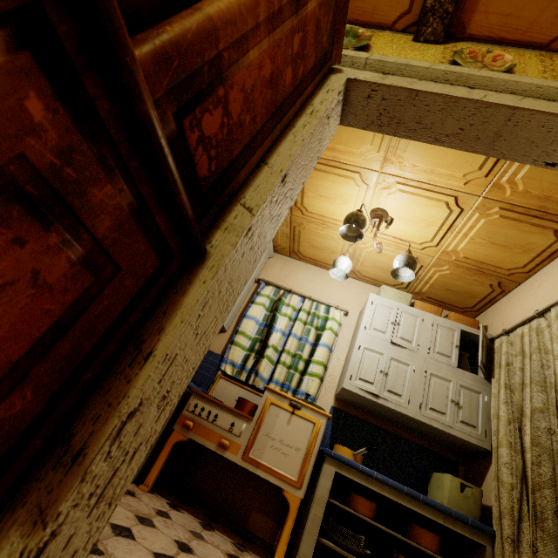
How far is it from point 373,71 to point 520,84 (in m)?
0.62

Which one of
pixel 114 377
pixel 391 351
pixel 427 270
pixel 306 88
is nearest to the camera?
pixel 114 377

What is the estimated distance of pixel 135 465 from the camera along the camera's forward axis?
66 centimetres

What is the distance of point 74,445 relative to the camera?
52cm

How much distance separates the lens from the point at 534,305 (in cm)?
251

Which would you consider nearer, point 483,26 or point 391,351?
point 483,26

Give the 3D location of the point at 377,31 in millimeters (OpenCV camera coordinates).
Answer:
(613, -1532, 1729)

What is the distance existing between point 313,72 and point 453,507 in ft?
9.94

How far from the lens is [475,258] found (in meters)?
2.79

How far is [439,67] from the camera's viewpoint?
50.0 inches

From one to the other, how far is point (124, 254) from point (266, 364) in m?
2.81

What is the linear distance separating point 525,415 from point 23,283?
2780mm

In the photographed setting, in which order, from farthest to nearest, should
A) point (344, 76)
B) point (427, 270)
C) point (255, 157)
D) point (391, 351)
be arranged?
point (427, 270) > point (391, 351) > point (344, 76) > point (255, 157)

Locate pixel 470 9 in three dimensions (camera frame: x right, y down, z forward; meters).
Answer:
(1.05, -1.48, 1.53)

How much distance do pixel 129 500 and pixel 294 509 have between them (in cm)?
113

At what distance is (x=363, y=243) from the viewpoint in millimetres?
3260

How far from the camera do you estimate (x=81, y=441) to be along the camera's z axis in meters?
0.52

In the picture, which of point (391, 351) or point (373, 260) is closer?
point (391, 351)

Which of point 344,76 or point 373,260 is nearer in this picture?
point 344,76

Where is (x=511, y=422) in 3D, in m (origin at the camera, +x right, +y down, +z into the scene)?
(1.82, 1.12, 2.18)

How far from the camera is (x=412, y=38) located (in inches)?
65.4

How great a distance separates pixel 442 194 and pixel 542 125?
129 centimetres

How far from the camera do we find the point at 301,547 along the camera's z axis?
1924 mm
